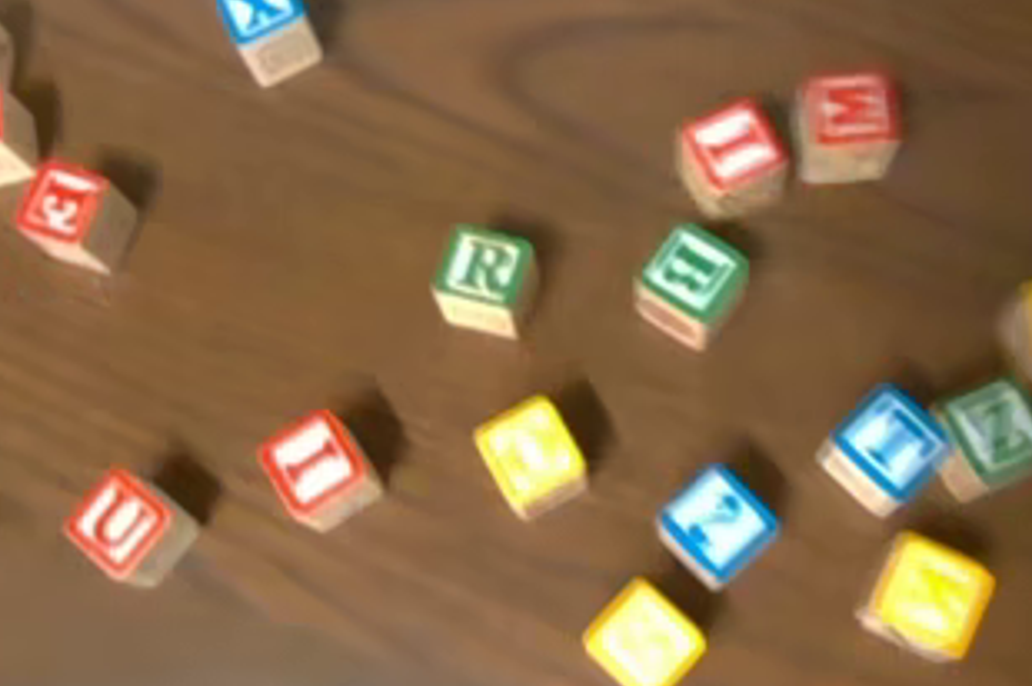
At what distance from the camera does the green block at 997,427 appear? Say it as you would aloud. Fourteen inches
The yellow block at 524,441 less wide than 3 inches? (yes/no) Yes
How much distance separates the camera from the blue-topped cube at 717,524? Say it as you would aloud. Fifteen inches
